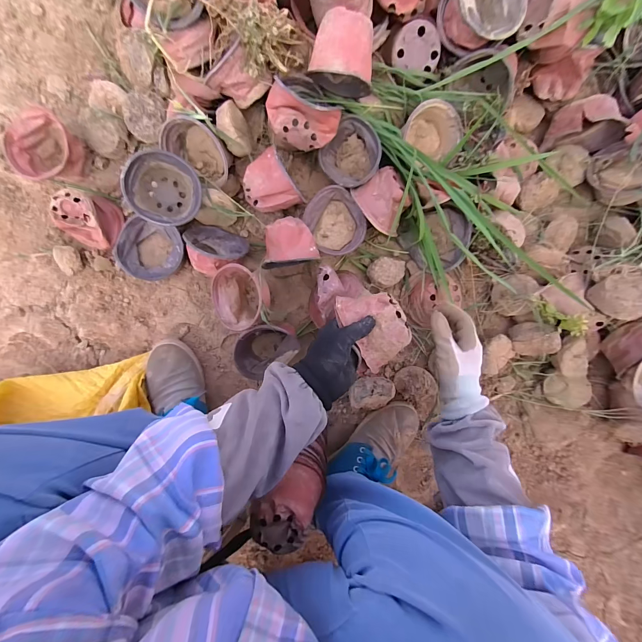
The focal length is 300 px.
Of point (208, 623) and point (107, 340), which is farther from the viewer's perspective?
point (107, 340)

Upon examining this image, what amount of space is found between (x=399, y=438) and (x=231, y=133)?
0.569 metres

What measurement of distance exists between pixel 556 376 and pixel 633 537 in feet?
1.356

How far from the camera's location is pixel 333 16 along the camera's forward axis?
0.384m

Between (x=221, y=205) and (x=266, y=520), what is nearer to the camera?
(x=266, y=520)

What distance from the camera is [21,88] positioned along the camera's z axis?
534mm

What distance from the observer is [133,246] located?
1.640 feet

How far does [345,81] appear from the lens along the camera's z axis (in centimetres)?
46.5

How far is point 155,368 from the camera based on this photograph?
513mm

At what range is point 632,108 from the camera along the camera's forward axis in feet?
1.565

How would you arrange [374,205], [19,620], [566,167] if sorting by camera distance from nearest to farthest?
[19,620] < [374,205] < [566,167]

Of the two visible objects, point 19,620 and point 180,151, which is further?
point 180,151

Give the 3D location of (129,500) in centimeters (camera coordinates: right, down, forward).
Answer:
(-14.5, 13.6, 22.8)

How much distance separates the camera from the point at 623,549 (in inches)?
24.17

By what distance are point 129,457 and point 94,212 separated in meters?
0.430

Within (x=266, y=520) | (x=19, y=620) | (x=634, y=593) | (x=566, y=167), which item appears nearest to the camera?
(x=19, y=620)

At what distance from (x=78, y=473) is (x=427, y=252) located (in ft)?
1.686

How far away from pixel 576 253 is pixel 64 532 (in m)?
0.756

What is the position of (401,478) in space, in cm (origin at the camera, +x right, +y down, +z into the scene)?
(15.8, 30.8, 58.7)

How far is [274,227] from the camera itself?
471mm

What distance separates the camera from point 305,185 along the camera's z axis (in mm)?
559

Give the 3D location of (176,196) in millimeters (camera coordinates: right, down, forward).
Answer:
(-243, -210, 505)

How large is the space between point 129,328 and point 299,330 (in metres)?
0.314
